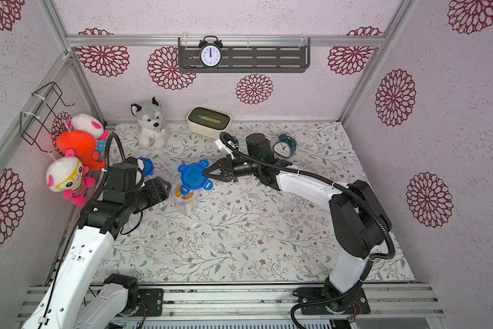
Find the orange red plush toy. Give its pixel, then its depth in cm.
(81, 142), 90.7 cm
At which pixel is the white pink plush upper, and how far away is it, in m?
(79, 121), 0.957 m
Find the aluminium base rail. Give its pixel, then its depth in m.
(411, 299), 0.772 m
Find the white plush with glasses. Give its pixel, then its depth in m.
(66, 174), 0.812 m
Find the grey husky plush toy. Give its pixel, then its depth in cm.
(151, 118), 100.7 cm
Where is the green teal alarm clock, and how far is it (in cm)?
(284, 147), 107.5 cm
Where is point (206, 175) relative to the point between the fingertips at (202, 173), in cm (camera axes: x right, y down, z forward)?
1.2, 0.3, -1.2
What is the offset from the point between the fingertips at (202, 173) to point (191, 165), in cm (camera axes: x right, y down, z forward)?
-3.5, -2.6, 0.9
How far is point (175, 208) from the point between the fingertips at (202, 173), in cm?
22.9
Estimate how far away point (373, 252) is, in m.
0.527
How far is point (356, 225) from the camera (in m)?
0.487
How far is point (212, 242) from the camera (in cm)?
87.4
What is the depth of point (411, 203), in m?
0.864
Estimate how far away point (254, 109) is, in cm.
124.7
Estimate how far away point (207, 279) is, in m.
0.800
